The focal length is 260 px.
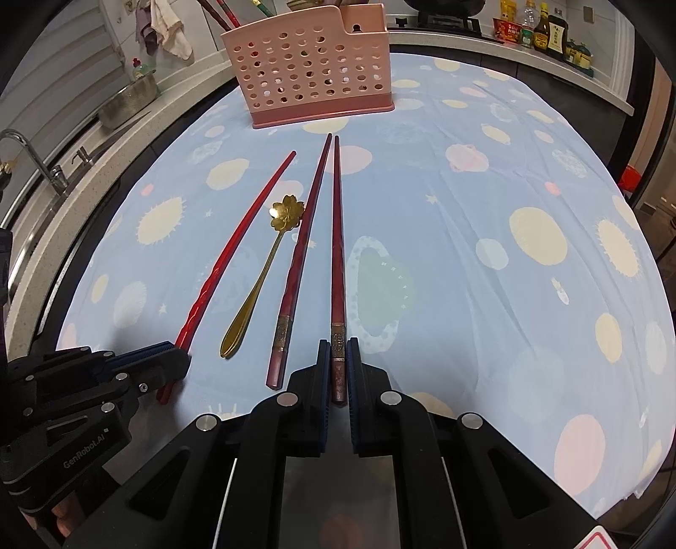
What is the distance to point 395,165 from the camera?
0.200 metres

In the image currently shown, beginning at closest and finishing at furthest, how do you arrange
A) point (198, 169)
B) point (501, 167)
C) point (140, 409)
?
point (140, 409) < point (501, 167) < point (198, 169)

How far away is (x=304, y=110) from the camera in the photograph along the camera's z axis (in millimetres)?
264

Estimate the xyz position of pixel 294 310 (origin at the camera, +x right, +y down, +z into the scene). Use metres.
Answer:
(-0.026, 0.015, 0.146)

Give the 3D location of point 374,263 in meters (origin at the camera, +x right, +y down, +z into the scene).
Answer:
(0.020, -0.012, 0.155)

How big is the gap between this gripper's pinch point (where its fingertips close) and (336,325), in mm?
16

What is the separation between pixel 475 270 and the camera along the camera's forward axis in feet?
0.466

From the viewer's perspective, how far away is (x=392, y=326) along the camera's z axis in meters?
0.133

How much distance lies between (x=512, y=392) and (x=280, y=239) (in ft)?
0.560

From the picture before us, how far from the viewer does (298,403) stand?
7.6 cm

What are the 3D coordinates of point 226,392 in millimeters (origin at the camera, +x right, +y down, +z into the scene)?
(-63, 60, 126)

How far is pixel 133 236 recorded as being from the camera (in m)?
0.217

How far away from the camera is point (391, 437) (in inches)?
2.67

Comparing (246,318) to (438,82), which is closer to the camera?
(246,318)

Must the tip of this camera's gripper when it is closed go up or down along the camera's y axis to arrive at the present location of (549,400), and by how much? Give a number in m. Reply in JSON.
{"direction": "down", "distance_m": 0.026}

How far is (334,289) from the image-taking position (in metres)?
0.148

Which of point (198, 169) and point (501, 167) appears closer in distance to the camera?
point (501, 167)

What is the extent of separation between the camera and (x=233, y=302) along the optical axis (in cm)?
15.6

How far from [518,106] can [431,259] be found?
1.177 ft

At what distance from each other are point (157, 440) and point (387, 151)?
0.287m

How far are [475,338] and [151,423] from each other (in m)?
0.203

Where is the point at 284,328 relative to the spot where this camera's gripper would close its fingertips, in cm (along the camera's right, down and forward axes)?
(-3.1, -1.2, 1.0)

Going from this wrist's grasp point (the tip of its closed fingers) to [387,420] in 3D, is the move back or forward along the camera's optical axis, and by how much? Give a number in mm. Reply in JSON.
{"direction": "back", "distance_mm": 55}

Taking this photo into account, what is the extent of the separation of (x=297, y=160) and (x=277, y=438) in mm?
228

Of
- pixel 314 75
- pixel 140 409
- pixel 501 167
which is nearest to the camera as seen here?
pixel 140 409

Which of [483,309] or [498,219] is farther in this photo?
[498,219]

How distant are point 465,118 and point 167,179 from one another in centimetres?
37.4
